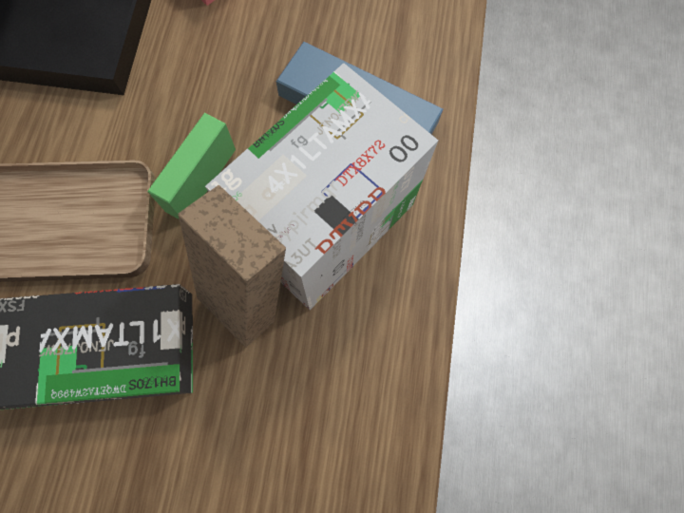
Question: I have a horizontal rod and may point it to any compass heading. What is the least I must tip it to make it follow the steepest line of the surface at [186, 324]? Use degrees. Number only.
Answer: 90

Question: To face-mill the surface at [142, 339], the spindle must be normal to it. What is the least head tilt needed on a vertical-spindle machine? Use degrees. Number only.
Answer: 0

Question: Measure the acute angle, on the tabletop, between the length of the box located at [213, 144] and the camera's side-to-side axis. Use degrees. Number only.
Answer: 61

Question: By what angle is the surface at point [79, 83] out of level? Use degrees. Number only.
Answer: 90

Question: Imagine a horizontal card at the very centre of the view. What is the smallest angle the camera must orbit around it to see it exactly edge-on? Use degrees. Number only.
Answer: 74

